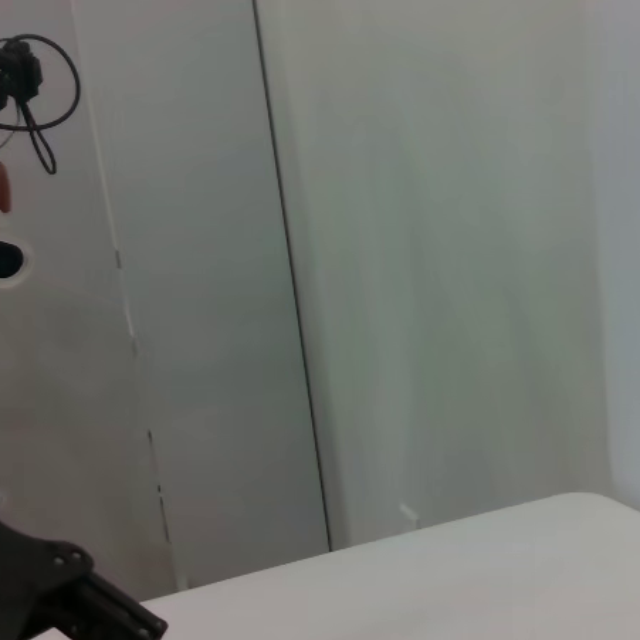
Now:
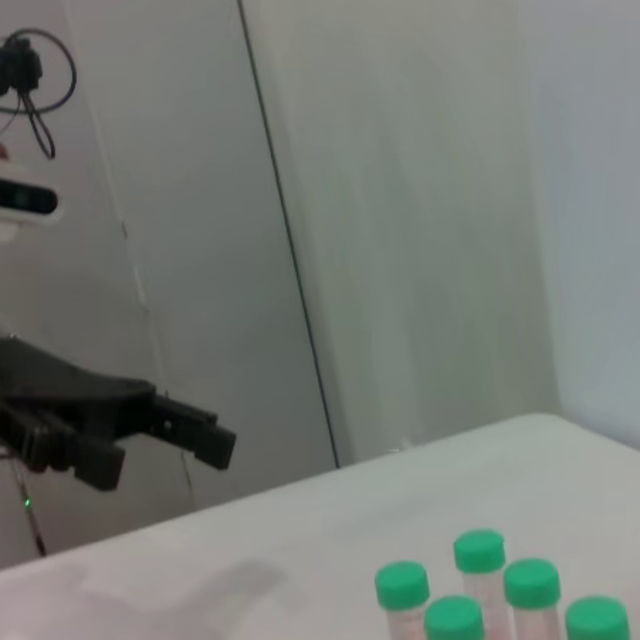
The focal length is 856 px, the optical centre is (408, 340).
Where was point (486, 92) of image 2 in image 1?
[529, 125]
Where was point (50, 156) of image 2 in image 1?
[51, 172]
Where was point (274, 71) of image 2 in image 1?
[291, 101]
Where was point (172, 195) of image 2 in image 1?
[173, 223]
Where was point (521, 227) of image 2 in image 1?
[560, 275]
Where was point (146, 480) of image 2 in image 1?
[120, 527]
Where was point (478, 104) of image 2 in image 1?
[519, 137]
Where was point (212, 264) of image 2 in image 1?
[209, 299]
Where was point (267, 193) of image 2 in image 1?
[274, 228]
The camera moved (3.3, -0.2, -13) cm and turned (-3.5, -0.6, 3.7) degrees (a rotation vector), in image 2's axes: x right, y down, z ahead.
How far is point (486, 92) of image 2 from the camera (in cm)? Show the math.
Match in image 1: (529, 125)
Lens distortion: small
Corrected for the turn = (529, 125) rotated by (3.5, 0.6, -3.7) degrees = (524, 60)
Disparity in x = 524 - 486 = 38 px
Pixels from centre = 524 - 408 = 116 px
Depth = (focal length · move right - pixels from centre · move ahead) / disparity = (856 · 3.3 - 116 · (-13)) / 38 = (2824.8 - (-1508)) / 38 = 4332.8 / 38 = 114.0 cm
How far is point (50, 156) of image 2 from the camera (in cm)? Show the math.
Match in image 1: (51, 172)
Lens distortion: small
Corrected for the turn = (51, 172) rotated by (3.5, 0.6, -3.7) degrees = (45, 141)
Disparity in y = 141 - 156 = -15 px
Pixels from centre = 141 - 340 = -199 px
Depth = (focal length · move down - pixels from centre · move ahead) / disparity = (856 · (-0.2) - (-199) · (-13)) / (-15) = (-171.2 - 2587) / (-15) = -2758.2 / (-15) = 183.9 cm
